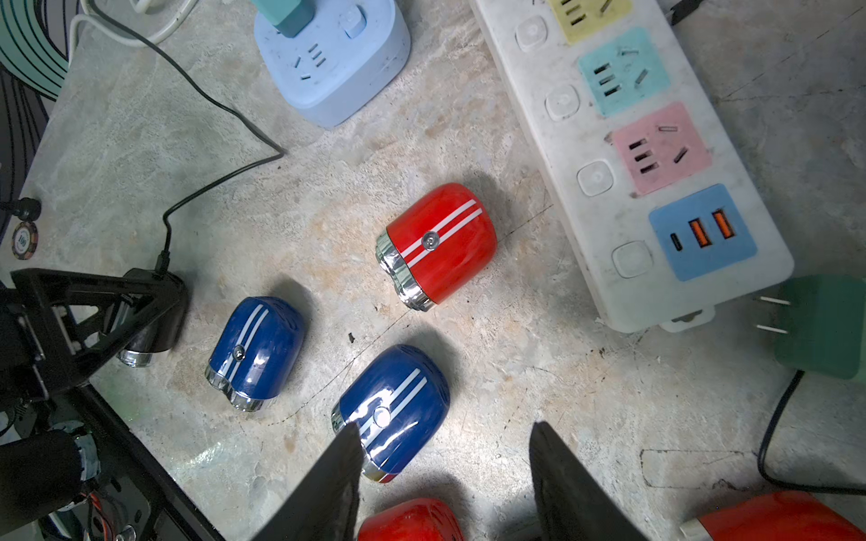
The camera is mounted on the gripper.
The approach depth from the fingertips to the blue shaver near (260, 342) is about 10.0 centimetres.
The sideways correction needed to align the end effector with the blue shaver near (260, 342) is 12.4 centimetres to the left.
